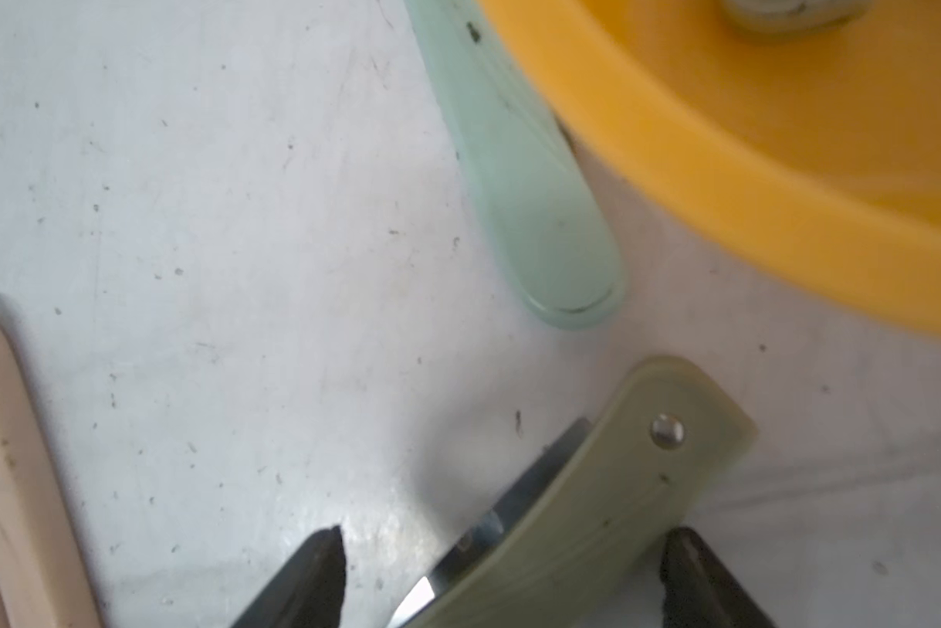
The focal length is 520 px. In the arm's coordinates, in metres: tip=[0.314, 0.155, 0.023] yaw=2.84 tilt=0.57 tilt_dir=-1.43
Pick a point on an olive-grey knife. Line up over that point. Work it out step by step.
Olive-grey knife: pixel (552, 543)
Going straight down, the gripper lands at: (507, 557)
Offset right in the image ~ 0.010 m
Offset up in the image ~ 0.005 m
Image right, in the arm's axes = (cos(yaw), sin(yaw)) = (cos(2.84), sin(2.84)) = (-0.955, 0.297)
Image up, in the arm's axes = (-sin(yaw), cos(yaw)) = (-0.297, -0.955)
Move = offset right * image right + offset up * image up = 0.010 * (-0.955, 0.297) + 0.005 * (-0.297, -0.955) = (-0.011, -0.002) m
Goal = tip + move = (0.314, 0.155) + (-0.011, -0.002) = (0.303, 0.153) m
Length of the move = sqrt((-0.011)**2 + (-0.002)**2) = 0.011 m
Lined up to begin with (within 0.02 m)? 0.011 < 0.02, so yes
